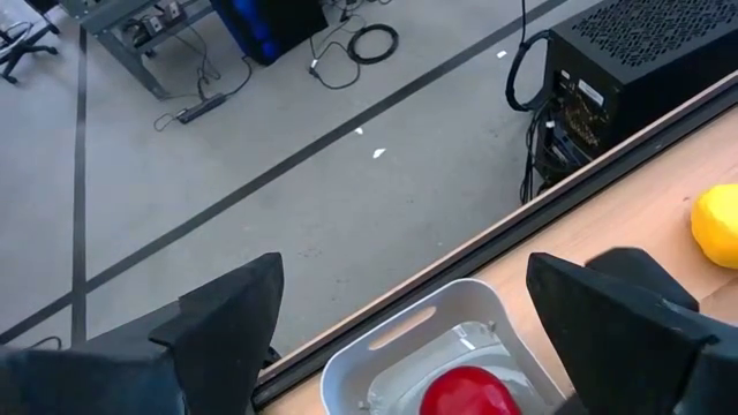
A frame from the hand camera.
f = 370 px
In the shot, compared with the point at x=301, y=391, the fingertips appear higher.
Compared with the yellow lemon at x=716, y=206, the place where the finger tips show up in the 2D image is lower.
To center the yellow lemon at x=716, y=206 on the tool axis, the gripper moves 24.9 centimetres right and 3.6 centimetres down.
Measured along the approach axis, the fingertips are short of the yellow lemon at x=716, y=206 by 16.7 centimetres.
